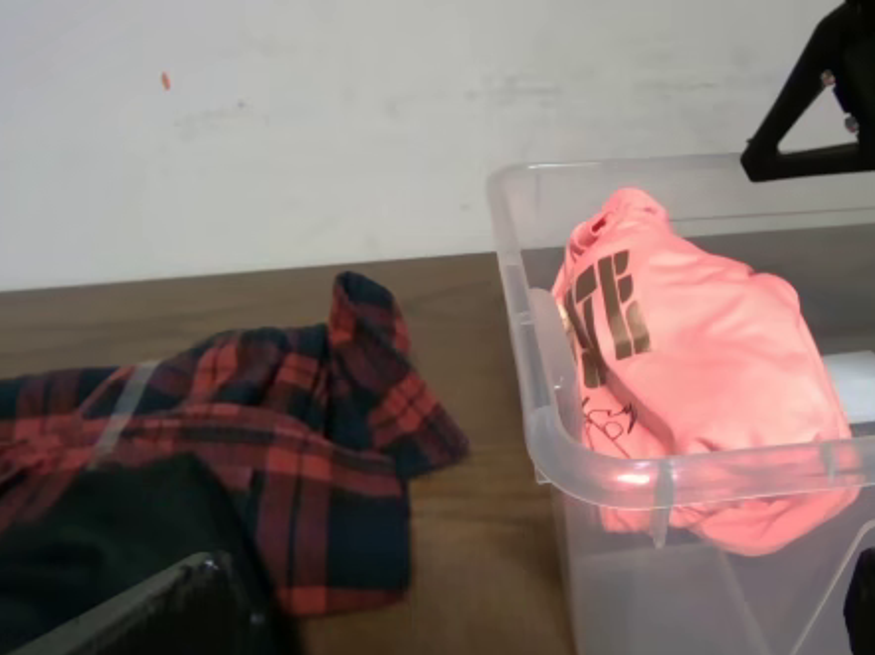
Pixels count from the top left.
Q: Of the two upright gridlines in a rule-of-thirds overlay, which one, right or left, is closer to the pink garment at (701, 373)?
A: right
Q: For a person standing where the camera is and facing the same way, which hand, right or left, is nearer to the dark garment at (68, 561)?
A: left
